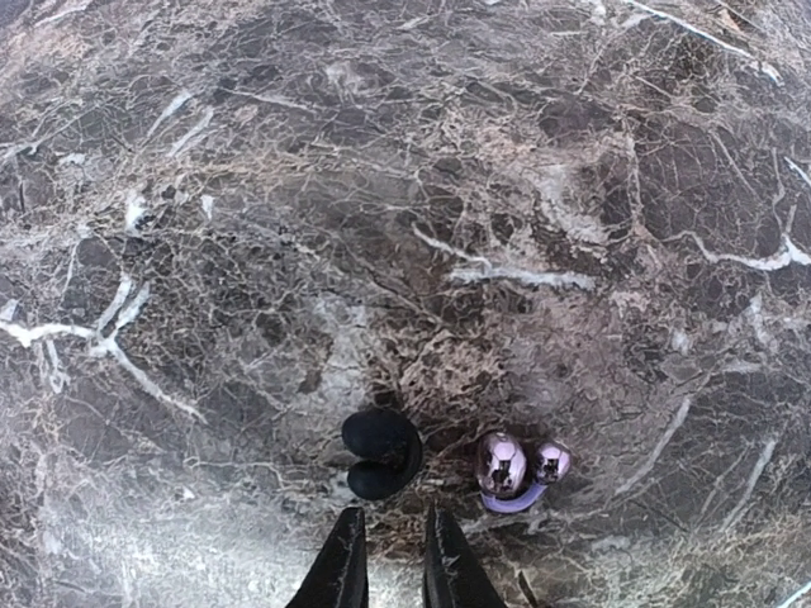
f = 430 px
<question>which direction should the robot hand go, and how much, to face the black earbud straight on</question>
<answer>5 millimeters left, 4 millimeters up</answer>
